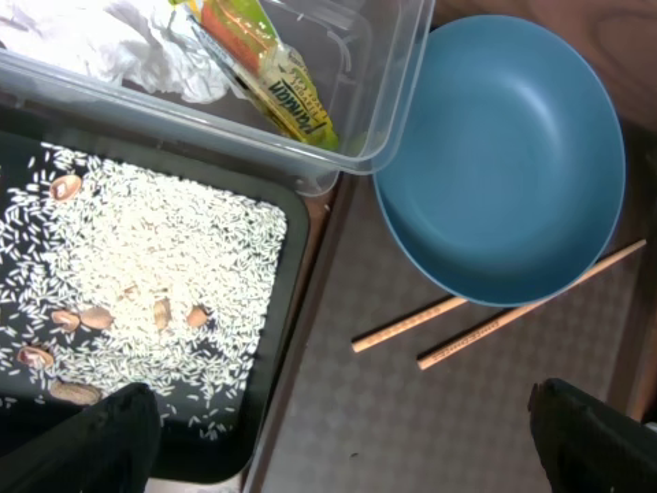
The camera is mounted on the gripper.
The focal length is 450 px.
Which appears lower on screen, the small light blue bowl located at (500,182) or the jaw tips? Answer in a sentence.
The jaw tips are lower in the photo.
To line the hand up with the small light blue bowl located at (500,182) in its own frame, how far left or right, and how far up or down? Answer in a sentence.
Move 5.0 inches to the right and 1.5 inches down.
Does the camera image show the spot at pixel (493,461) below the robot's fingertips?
Yes.
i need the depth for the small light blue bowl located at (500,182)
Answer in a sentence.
It's 14.1 inches away.
